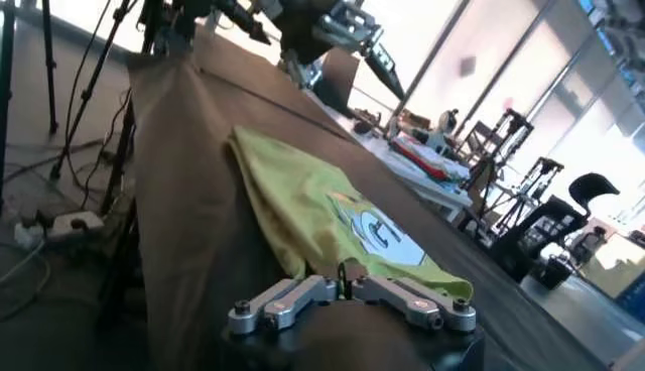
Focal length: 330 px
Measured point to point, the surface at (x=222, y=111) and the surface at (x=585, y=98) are 7.22 meters apart.
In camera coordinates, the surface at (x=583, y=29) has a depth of 5.12 meters.
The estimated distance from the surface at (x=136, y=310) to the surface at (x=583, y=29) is 6.81 meters.
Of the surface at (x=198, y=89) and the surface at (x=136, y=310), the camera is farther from the surface at (x=136, y=310).
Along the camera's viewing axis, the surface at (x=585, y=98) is 5.78 meters out.
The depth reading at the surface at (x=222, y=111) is 0.56 meters.
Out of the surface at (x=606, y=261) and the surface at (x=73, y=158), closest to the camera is the surface at (x=73, y=158).
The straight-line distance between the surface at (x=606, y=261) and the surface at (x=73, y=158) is 7.41 meters.
